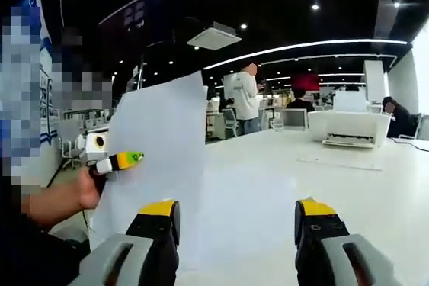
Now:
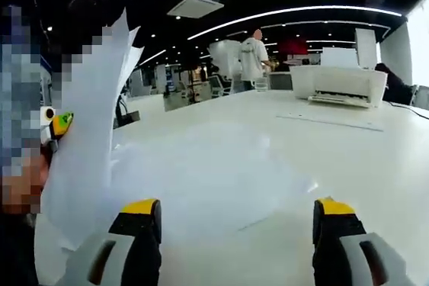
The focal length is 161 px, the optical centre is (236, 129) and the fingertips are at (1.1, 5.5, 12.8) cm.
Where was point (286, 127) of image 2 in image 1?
[307, 171]
